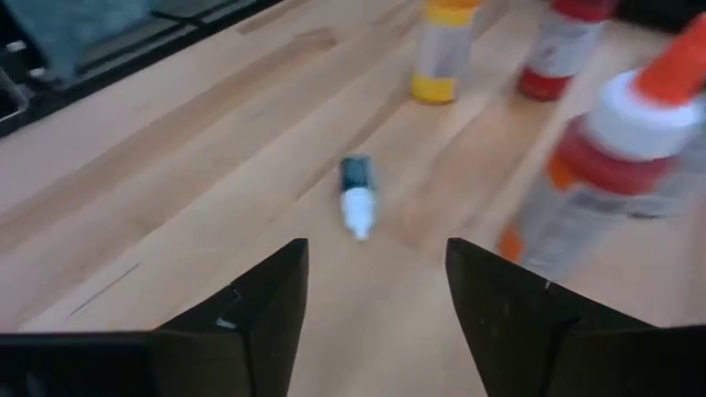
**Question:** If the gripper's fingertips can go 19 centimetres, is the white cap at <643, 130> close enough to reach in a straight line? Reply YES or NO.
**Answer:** YES.

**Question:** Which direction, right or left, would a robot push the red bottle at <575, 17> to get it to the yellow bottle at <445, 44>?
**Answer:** Left.

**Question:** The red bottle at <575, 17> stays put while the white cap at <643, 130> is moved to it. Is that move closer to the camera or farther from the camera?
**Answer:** Farther.

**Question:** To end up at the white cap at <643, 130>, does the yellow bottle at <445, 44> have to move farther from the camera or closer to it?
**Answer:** Closer.

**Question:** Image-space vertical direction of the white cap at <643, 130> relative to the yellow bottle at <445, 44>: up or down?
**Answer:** Down.

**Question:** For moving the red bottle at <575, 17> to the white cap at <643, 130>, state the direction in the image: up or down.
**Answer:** Down.

